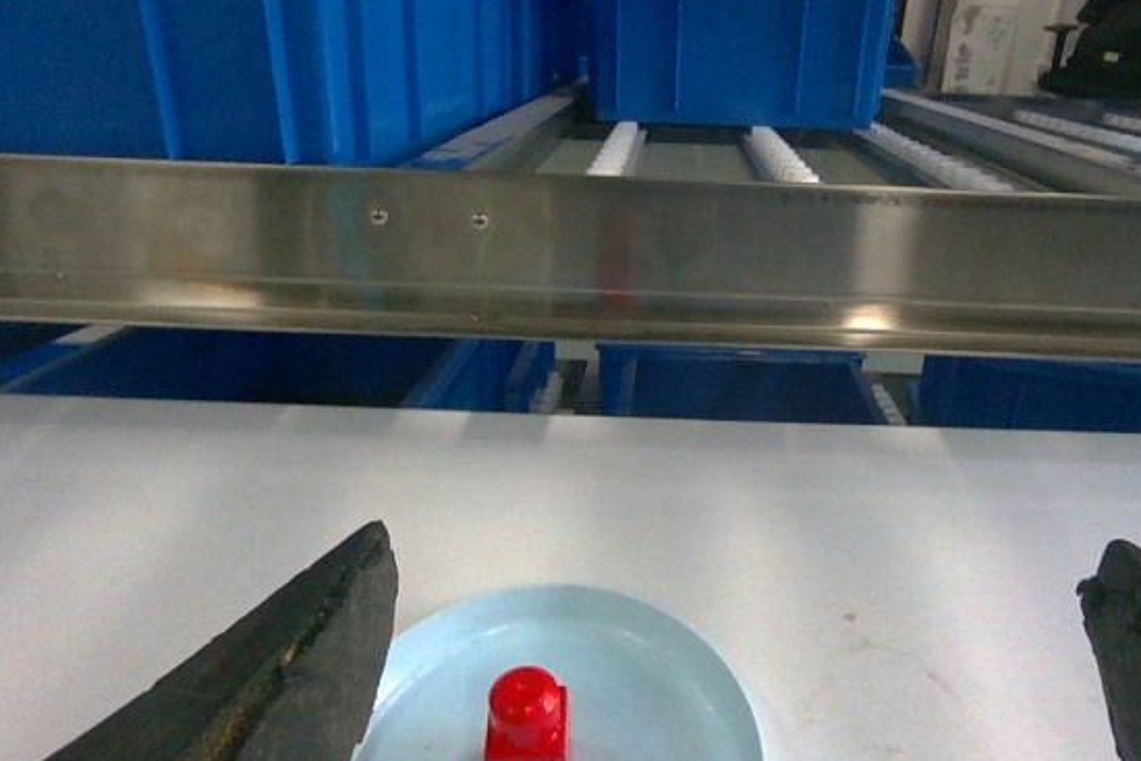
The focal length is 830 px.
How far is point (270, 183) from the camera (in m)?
0.454
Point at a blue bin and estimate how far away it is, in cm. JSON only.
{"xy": [660, 65], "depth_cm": 91.1}
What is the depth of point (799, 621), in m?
0.421
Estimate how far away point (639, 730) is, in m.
0.360
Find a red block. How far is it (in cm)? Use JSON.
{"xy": [525, 749], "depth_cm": 30.8}
